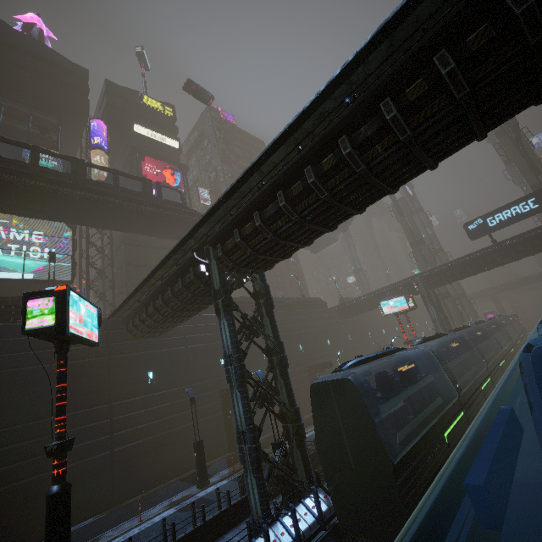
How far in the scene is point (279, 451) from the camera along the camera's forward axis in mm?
11828

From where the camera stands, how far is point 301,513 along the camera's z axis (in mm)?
9695

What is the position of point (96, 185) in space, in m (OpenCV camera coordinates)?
(-16.08, -7.87, 25.05)

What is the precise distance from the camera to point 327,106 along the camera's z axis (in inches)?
308

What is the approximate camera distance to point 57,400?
26.6 feet

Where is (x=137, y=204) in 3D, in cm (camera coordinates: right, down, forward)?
(-1335, -665, 2712)

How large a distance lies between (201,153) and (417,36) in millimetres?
60673

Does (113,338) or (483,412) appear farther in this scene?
(113,338)

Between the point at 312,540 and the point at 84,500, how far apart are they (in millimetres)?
15125

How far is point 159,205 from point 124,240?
11.3 meters

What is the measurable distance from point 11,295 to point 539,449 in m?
40.3

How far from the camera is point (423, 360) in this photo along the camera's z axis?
14594 millimetres

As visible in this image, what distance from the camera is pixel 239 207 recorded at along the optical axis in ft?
37.5

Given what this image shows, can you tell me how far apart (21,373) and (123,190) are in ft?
57.4

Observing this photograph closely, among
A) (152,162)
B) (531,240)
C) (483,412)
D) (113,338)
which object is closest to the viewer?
(483,412)

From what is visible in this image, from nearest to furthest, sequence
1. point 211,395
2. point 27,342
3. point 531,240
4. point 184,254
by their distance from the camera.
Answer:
point 184,254 → point 27,342 → point 211,395 → point 531,240

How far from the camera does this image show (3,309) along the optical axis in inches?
685

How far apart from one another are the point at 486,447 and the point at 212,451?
966 inches

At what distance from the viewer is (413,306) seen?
28141 mm

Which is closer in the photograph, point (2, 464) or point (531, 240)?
point (2, 464)

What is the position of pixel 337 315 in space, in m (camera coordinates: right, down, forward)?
(10.22, 6.83, 41.66)

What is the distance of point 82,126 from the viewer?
41.5 m

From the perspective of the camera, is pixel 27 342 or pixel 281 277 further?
pixel 281 277
